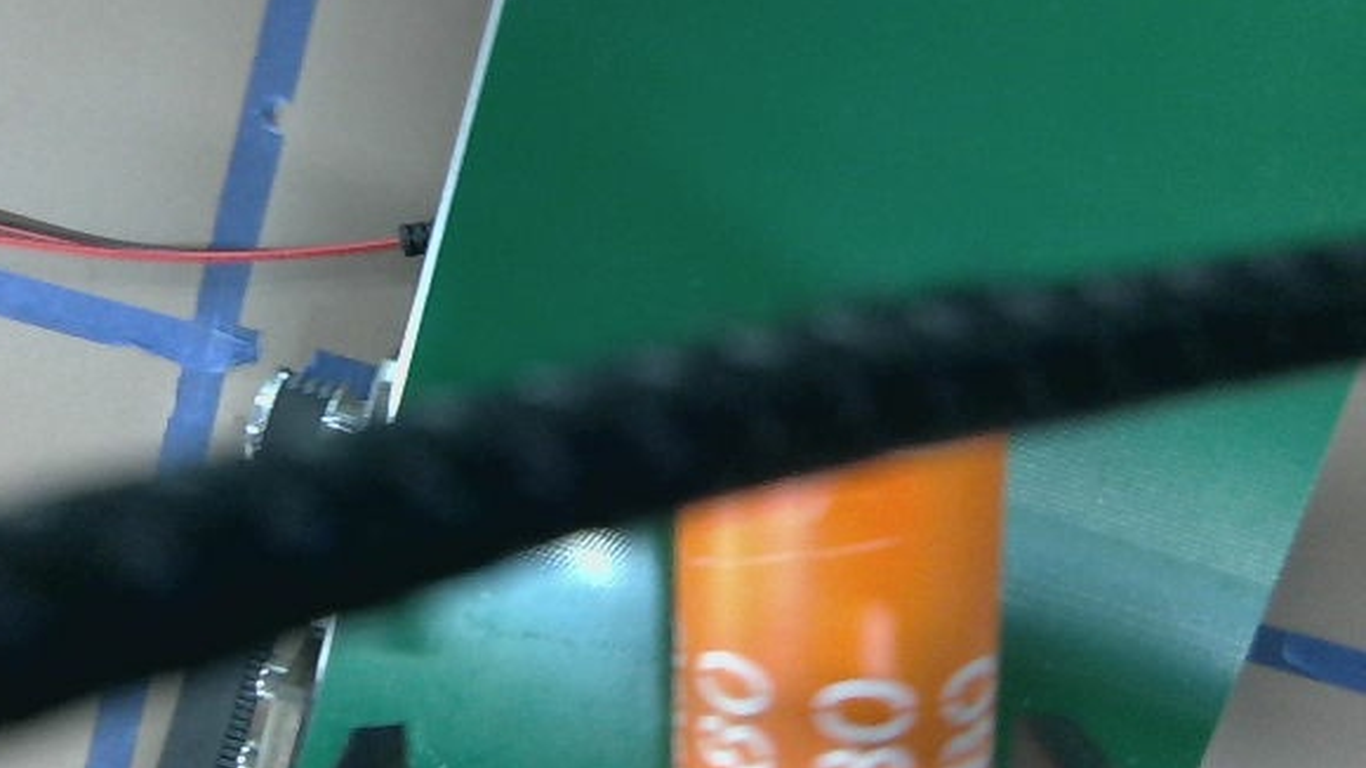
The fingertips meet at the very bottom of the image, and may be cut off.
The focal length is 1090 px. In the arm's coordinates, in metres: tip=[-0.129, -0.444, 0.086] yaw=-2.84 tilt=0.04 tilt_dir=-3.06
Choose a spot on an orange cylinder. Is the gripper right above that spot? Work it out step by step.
Orange cylinder: at (839, 592)
Where the gripper would land: (703, 754)
Error right in the image ≈ 0.013 m
Error up in the image ≈ 0.035 m
Image right, in the arm's axes = (cos(yaw), sin(yaw)) = (cos(-2.84), sin(-2.84)) = (-0.955, -0.297)
Image up, in the arm's axes = (-sin(yaw), cos(yaw)) = (0.297, -0.955)
Move = error right · image right + error up · image up = 0.013 · (-0.955, -0.297) + 0.035 · (0.297, -0.955) = (-0.002, -0.037) m
Goal = tip + move = (-0.129, -0.444) + (-0.002, -0.037) = (-0.131, -0.481) m
Length of the move = √((-0.002)² + (-0.037)²) = 0.037 m
Lined up (within 0.02 m)? 0.037 ≥ 0.02, so no
